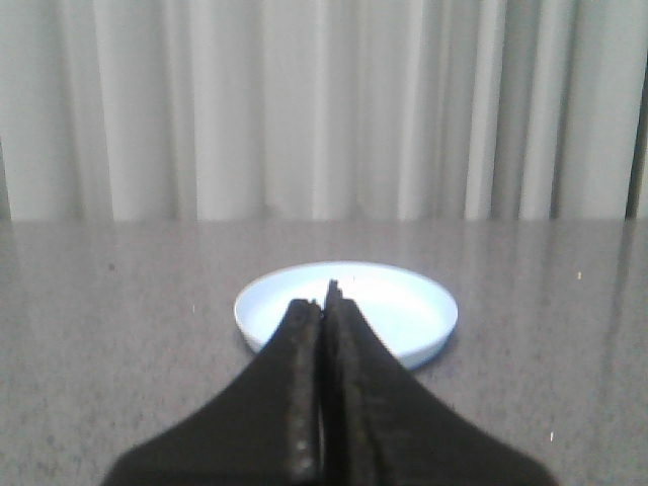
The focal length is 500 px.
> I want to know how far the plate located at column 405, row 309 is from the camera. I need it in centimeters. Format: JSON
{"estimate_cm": 44.8}
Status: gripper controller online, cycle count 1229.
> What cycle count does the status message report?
1229 cycles
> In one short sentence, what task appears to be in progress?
The gripper appears to be approaching a dish on the surface, perhaps to pick it up or to place something in it.
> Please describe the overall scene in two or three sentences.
A shallow, round, pale dish rests on a speckled grey-brown surface. Light-coloured vertical folds resembling a curtain fill the background. A dark, pointed shape, apparently part of the gripper, extends upward from the bottom edge and overlaps the dish.
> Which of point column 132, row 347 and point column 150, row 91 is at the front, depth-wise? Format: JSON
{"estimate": "point column 132, row 347"}
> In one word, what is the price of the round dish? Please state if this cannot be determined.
Unknown
